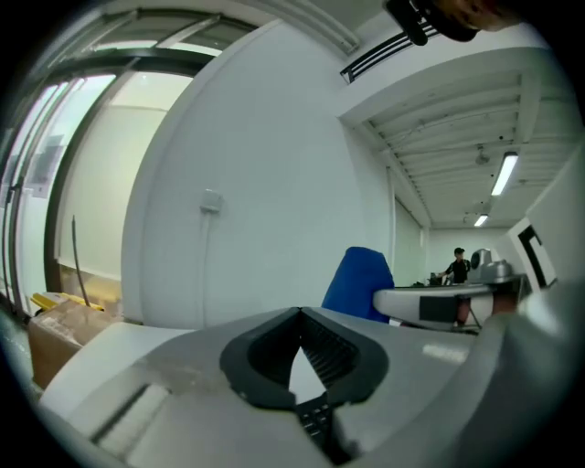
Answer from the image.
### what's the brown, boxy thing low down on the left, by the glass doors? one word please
box

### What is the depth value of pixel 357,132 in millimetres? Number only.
1281

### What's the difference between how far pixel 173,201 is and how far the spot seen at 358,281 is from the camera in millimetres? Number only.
319

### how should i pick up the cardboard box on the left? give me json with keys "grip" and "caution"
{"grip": "use two hands and support it from underneath", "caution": "clear off whatever is lying on top first, and test the weight before lifting"}

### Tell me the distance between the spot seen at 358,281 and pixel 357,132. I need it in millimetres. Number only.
1803

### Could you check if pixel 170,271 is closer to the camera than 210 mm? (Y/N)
N

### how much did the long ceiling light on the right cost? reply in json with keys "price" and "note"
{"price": null, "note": "can't tell what the light cost from a photo"}

